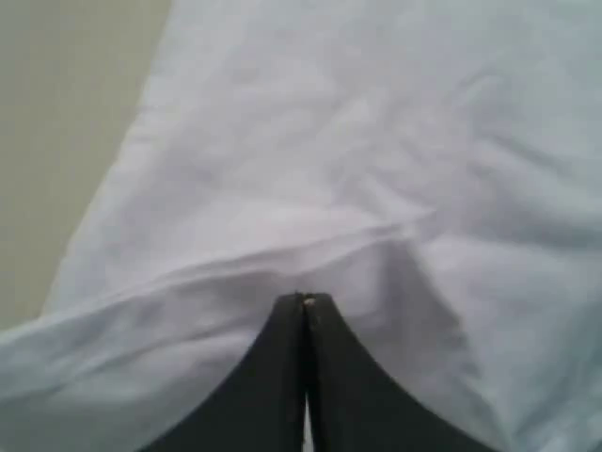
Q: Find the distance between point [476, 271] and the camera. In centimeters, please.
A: 15.6 centimeters
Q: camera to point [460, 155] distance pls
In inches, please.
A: 6.3 inches
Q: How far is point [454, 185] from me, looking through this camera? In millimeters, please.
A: 161 millimeters
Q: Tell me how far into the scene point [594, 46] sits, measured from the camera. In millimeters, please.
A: 153 millimeters
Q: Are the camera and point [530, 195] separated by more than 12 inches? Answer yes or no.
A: no
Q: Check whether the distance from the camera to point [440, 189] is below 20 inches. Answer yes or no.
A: yes
